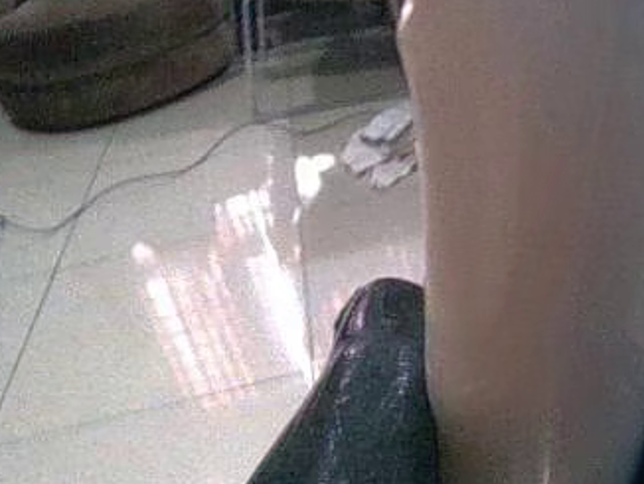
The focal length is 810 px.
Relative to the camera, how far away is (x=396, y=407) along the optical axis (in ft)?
0.214

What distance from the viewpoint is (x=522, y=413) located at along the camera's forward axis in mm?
63

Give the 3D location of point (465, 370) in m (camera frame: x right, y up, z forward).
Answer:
(0.011, -0.010, 0.063)

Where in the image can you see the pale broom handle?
[573, 170]

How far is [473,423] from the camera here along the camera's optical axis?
65mm

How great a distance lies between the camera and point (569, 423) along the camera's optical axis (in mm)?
63

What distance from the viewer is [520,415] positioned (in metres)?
0.063

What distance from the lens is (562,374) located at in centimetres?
6.0

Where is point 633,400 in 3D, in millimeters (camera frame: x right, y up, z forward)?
(25, -13, 63)

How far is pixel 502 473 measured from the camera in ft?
0.218

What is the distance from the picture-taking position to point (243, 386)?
1.235m
